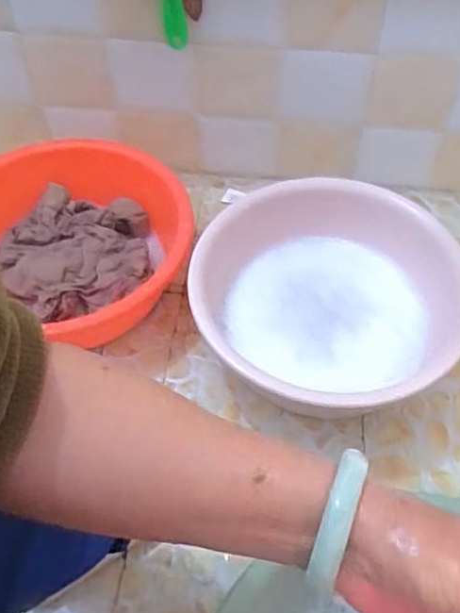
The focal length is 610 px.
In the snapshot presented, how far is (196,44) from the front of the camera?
0.979 meters

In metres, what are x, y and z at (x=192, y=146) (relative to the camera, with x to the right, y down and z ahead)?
(-0.072, -0.313, 1.161)

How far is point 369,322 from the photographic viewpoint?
934mm

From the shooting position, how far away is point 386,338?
90.7 centimetres

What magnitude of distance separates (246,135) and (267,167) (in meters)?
0.080

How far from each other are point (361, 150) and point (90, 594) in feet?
2.775

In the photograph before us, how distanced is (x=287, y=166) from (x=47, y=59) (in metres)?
0.473

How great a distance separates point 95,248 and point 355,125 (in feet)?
1.672

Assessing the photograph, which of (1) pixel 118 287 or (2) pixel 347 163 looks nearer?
(1) pixel 118 287

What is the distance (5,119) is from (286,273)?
62.6 centimetres

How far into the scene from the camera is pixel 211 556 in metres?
0.784

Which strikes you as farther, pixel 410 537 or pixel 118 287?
pixel 118 287

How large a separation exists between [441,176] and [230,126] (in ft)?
1.378

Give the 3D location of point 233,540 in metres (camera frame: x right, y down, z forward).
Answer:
(0.002, 0.124, 0.336)

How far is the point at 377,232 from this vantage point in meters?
0.986

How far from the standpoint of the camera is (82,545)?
0.469 meters

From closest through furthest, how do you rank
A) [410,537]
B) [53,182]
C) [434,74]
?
[410,537], [434,74], [53,182]

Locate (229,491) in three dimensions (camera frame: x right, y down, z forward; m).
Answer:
(0.000, 0.096, 0.327)

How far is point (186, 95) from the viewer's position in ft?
3.520

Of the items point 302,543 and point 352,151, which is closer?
point 302,543

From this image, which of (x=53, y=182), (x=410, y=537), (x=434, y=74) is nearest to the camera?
(x=410, y=537)

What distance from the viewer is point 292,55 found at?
3.168ft

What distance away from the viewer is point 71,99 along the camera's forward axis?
110.1 centimetres
